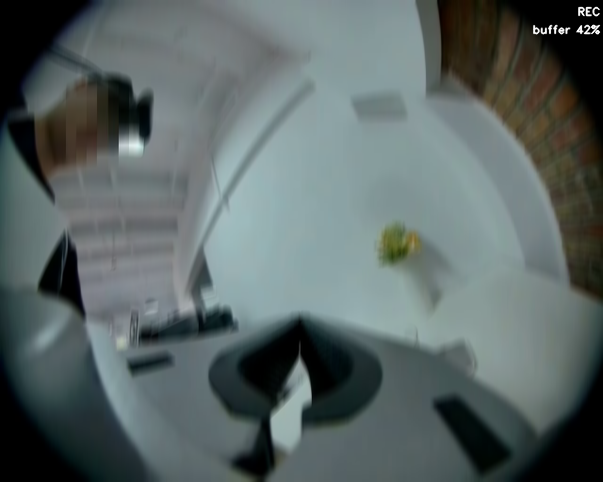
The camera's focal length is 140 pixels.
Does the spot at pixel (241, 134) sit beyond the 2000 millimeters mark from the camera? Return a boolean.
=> false
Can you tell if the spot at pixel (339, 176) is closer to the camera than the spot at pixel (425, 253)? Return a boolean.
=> false
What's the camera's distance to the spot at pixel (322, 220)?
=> Roughly 713 millimeters.
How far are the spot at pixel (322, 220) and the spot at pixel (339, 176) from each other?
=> Straight line: 234 millimeters.
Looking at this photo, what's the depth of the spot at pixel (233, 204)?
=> 1230 millimeters, roughly.
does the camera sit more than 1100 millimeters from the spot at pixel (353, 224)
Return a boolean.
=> false
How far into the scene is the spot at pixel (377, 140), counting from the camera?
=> Roughly 511 millimeters from the viewpoint.
